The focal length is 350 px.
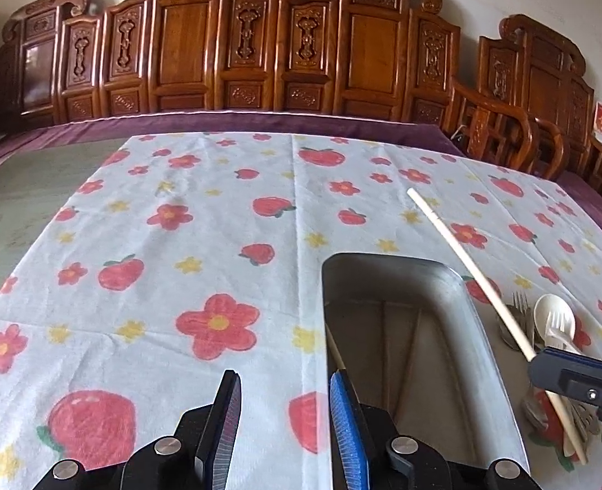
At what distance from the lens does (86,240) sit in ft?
1.170

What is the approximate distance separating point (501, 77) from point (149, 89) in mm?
1423

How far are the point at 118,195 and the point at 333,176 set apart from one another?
31.8 centimetres

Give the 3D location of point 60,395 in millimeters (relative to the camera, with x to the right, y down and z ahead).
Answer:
(-187, 109, 201)

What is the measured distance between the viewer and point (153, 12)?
1050mm

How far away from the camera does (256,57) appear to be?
3.788ft

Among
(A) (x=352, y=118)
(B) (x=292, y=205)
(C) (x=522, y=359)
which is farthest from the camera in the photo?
(A) (x=352, y=118)

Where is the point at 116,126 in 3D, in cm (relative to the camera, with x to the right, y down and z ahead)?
(-64.4, -44.5, 106.2)

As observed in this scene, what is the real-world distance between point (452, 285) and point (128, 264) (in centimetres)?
31.3

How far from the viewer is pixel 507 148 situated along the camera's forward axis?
86.5 cm

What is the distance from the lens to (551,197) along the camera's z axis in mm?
623

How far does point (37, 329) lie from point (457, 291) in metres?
0.379

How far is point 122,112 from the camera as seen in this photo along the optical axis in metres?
1.200

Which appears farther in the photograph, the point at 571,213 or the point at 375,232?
the point at 571,213

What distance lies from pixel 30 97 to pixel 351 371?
5.674 feet

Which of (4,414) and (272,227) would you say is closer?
(4,414)

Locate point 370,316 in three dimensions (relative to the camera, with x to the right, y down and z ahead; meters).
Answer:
(0.062, 0.062, 0.298)

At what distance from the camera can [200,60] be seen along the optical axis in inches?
45.13

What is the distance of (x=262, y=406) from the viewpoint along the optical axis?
0.725ft

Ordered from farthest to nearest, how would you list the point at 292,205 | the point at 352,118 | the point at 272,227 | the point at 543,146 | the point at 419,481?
the point at 352,118 → the point at 543,146 → the point at 292,205 → the point at 272,227 → the point at 419,481

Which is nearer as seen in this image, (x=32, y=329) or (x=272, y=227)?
(x=32, y=329)

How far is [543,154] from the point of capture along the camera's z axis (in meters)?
0.870

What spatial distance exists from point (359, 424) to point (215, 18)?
139.2 centimetres
